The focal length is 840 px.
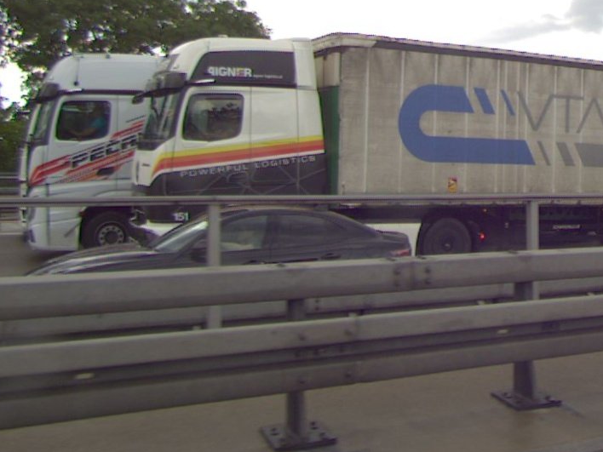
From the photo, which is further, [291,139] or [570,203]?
[570,203]

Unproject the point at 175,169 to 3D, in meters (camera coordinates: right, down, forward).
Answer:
(-1.86, -0.85, 13.75)

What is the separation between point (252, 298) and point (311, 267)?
1.06 feet

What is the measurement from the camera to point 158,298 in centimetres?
404

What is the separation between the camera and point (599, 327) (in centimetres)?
454

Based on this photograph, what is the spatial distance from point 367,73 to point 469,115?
2.12 meters

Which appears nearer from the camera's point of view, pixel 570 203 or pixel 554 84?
pixel 554 84

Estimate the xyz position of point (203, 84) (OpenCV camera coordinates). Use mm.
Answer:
(-1470, -2136, 13762)

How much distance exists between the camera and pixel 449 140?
49.5 feet

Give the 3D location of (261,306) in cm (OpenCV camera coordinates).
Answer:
(-17, 36, 422)

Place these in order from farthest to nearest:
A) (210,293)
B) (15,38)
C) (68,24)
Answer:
(15,38) > (68,24) > (210,293)

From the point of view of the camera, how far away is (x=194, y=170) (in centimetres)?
1381

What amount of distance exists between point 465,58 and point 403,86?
1.35 m

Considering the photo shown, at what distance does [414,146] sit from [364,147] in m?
0.96

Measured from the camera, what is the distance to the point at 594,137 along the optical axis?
52.6ft

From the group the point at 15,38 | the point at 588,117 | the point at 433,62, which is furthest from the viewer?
the point at 15,38

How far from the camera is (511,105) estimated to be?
50.4ft

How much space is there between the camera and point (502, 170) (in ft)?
50.6

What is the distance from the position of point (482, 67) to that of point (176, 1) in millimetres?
38195

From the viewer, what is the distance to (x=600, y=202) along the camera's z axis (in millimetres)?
18617

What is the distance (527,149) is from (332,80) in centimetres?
397

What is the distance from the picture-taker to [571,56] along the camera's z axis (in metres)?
15.6

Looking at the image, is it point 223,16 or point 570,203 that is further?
point 223,16
